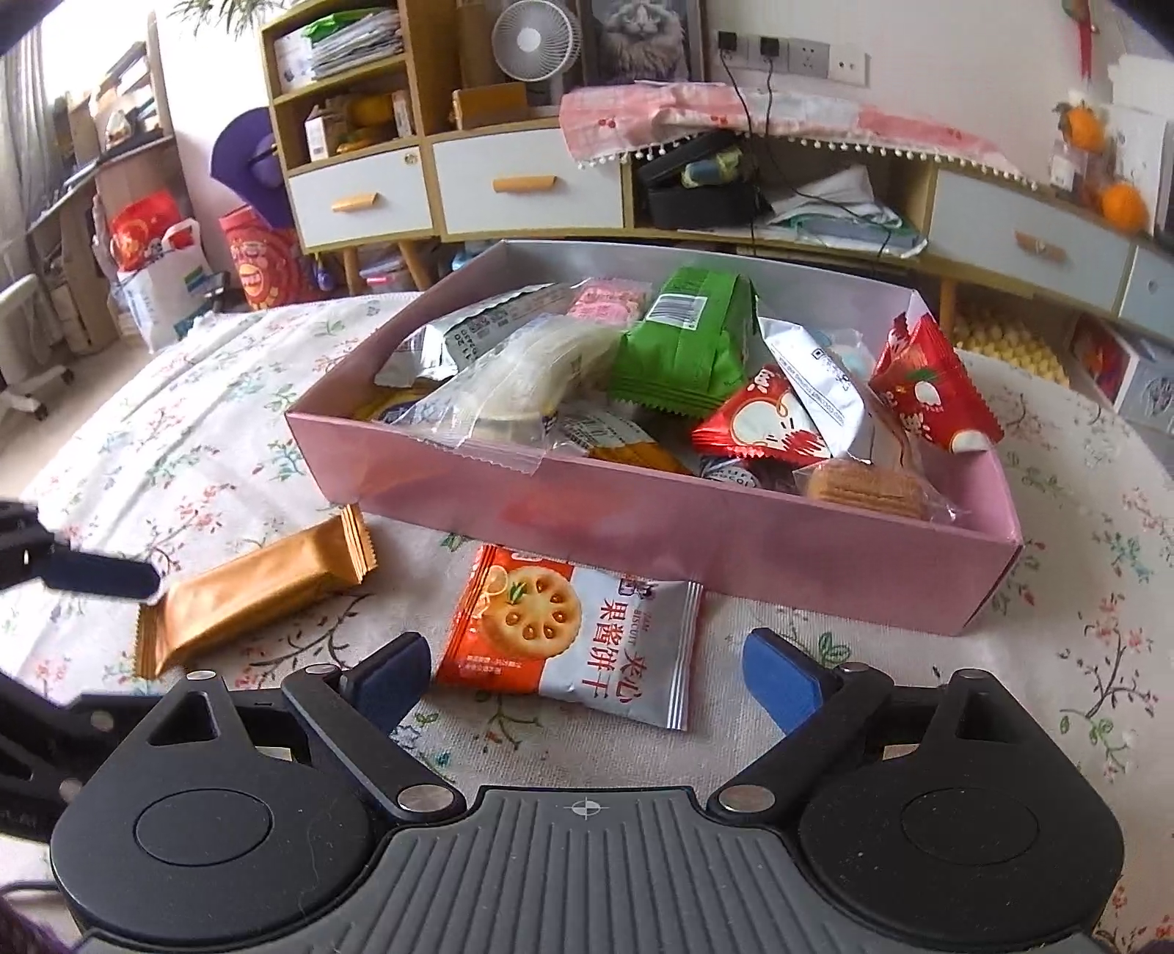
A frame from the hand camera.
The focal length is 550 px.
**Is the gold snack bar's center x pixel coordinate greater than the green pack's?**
no

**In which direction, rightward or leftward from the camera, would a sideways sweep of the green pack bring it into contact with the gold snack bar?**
leftward

